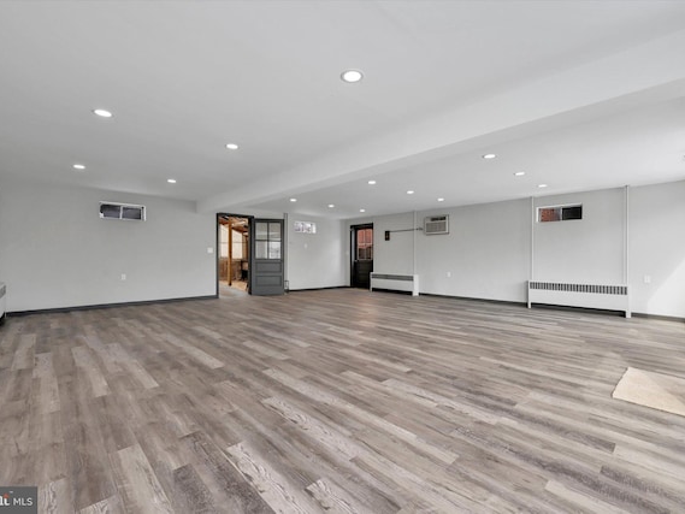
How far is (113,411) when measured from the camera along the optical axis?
7.37ft

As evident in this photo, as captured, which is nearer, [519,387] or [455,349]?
[519,387]

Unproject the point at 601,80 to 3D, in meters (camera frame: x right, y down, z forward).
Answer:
(1.80, -1.23, 2.25)

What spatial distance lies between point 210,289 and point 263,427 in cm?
681

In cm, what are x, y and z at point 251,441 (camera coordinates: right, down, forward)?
(-55, 110, 191)

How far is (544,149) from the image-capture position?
4.02 m

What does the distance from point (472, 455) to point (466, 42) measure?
251 cm

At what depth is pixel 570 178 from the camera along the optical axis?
546 centimetres

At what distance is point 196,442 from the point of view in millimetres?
1885

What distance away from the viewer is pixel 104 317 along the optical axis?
572 cm

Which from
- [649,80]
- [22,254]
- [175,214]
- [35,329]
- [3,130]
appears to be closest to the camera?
[649,80]

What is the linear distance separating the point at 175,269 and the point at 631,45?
8264 mm

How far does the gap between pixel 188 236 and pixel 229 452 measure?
7039 millimetres

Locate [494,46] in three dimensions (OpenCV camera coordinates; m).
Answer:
(0.99, -1.38, 2.11)

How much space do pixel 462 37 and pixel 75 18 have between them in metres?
2.31

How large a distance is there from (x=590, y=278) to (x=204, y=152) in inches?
288

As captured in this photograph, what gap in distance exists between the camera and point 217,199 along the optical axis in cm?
718

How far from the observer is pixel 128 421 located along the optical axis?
2.10 metres

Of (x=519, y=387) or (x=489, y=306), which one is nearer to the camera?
(x=519, y=387)

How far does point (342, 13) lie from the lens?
1.84 m

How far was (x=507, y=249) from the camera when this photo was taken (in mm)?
7580

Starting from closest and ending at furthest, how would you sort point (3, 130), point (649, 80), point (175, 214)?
point (649, 80) < point (3, 130) < point (175, 214)

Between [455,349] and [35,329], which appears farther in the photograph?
[35,329]
